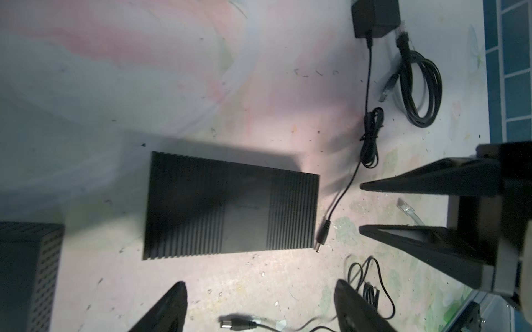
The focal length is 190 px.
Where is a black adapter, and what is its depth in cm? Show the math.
Location: (375, 14)
Edge pixels: (352, 19), (400, 18)
Size in the image = sqrt((400 - 352)**2 + (19 - 18)**2) = 48 px
Real size ~ 5.4 cm
Depth = focal length * real size / size in the image = 190 * 5.4 / 48 = 21.4 cm
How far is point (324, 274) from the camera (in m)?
0.220
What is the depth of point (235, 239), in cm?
14.4
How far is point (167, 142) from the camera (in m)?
0.145
